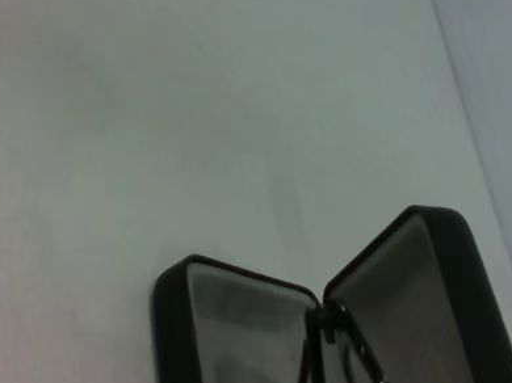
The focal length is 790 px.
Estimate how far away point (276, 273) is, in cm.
28.3
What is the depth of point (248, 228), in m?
0.28
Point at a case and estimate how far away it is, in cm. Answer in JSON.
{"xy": [387, 382], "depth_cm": 23.2}
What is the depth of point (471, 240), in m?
0.22
